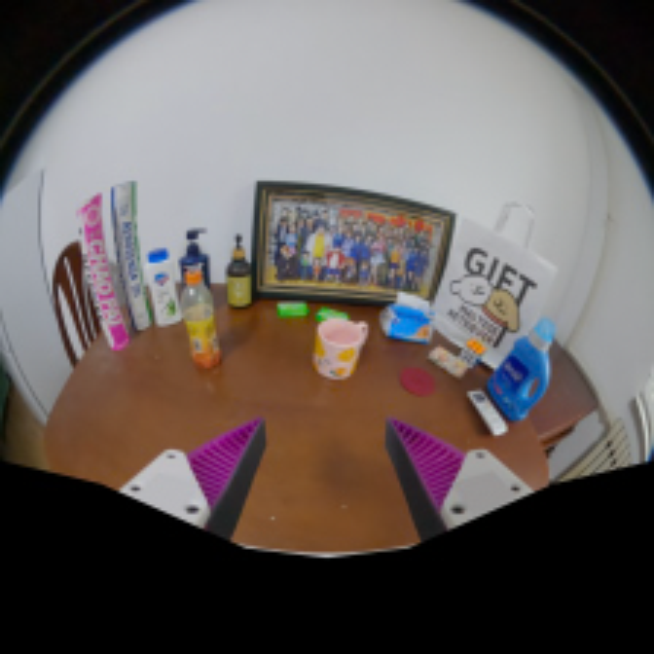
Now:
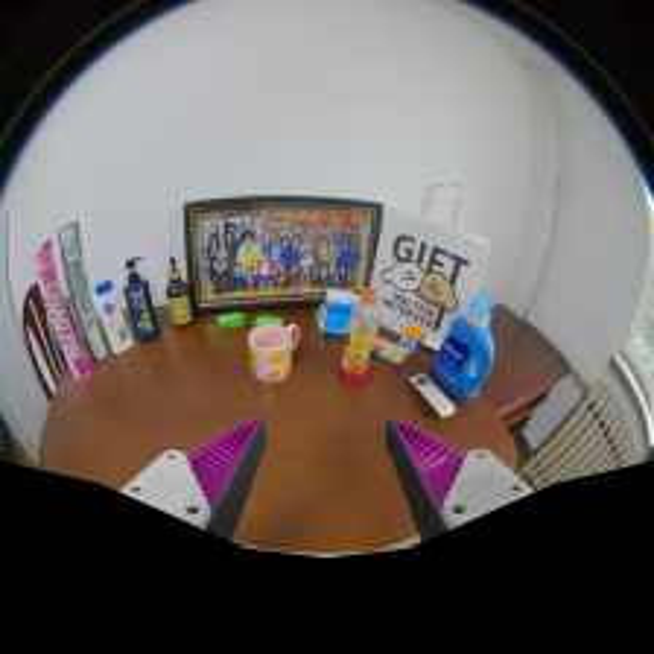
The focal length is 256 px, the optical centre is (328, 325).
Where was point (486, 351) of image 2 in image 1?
[542, 376]
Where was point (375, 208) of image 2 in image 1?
[448, 217]
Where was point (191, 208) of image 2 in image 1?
[263, 188]
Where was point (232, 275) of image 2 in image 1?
[298, 263]
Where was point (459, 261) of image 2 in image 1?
[527, 282]
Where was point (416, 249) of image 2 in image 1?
[487, 264]
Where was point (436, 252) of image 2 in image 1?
[506, 270]
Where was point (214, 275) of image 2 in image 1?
[279, 261]
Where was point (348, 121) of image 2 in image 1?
[428, 126]
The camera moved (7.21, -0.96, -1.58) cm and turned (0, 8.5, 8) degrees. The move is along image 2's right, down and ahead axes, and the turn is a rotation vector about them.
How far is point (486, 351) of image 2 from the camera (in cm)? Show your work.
Same point in image 1: (542, 376)
Lens distortion: too large to triangulate
Depth by eye ≈ 48.0 cm
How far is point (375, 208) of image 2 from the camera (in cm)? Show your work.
Same point in image 1: (448, 217)
Lens distortion: too large to triangulate
Depth by eye ≈ 74.7 cm
